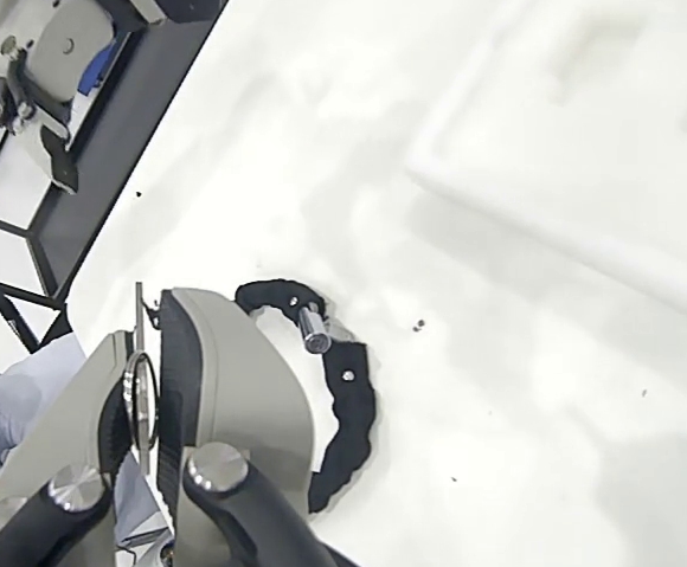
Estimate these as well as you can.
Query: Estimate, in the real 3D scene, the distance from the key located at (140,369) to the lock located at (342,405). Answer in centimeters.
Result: 32.3 cm or so.
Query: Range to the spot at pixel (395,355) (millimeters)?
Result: I'd estimate 434 mm.
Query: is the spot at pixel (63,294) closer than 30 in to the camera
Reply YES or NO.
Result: NO
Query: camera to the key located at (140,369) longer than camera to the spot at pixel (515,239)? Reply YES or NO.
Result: NO
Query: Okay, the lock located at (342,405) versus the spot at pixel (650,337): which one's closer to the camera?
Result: That would be the spot at pixel (650,337).
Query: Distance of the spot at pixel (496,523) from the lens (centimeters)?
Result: About 36.1 cm from the camera.
